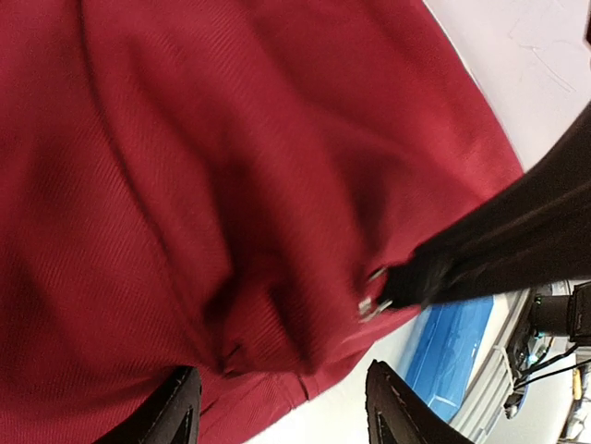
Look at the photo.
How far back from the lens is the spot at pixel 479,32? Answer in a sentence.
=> The estimated depth of the spot at pixel 479,32 from the camera is 38.3 cm.
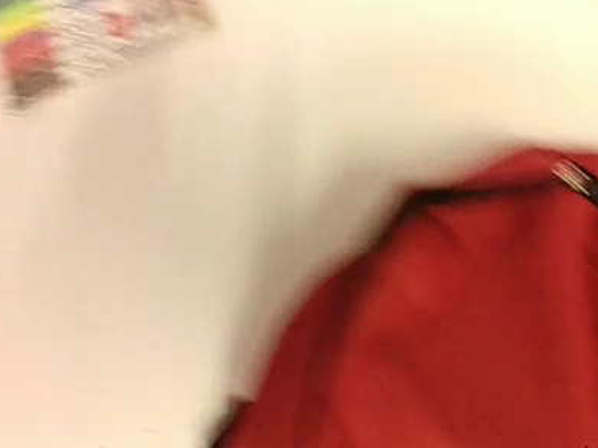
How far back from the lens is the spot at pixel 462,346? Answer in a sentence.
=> The estimated depth of the spot at pixel 462,346 from the camera is 23.9 cm.
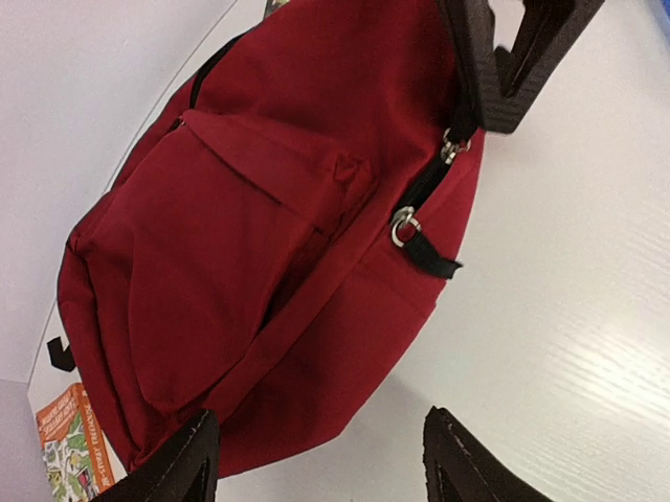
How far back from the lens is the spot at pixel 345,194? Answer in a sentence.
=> The estimated depth of the spot at pixel 345,194 from the camera is 17.1 cm.
